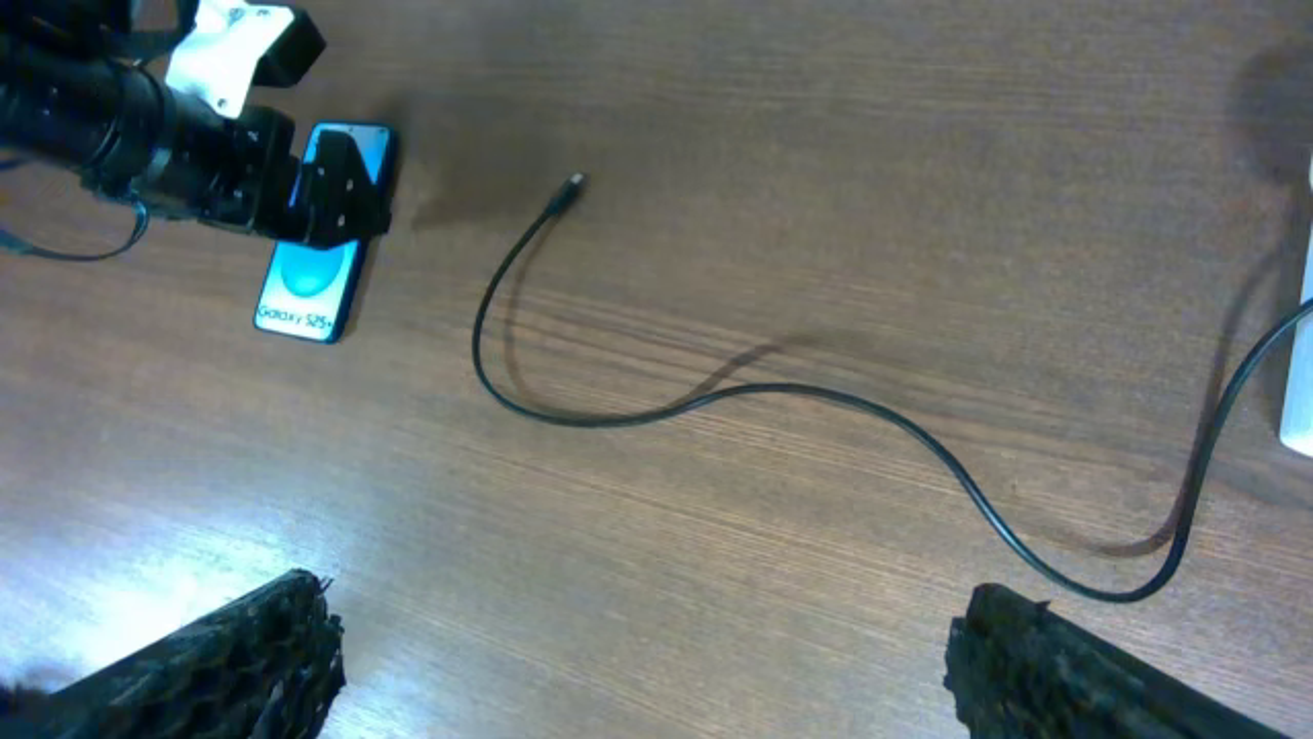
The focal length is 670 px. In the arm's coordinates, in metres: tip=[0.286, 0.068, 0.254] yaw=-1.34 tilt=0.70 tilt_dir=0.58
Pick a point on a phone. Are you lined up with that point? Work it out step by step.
Phone: pixel (302, 308)
Spot straight below the gripper: (793, 543)
Gap right in the picture ≈ -0.324 m
Gap up in the picture ≈ 0.149 m
Picture right, in the arm's axes = (cos(yaw), sin(yaw)) = (cos(-1.34), sin(-1.34)) = (0.229, -0.973)
Picture up, in the arm's axes = (-sin(yaw), cos(yaw)) = (0.973, 0.229)
Move = gap right × picture right + gap up × picture up = -0.324 × (0.229, -0.973) + 0.149 × (0.973, 0.229) = (0.071, 0.349) m
New position = tip + move = (0.286, 0.068) + (0.071, 0.349) = (0.357, 0.417) m
Length of the move = √(0.071² + 0.349²) = 0.356 m
Lined up (within 0.02 m)? 0.356 ≥ 0.02, so no
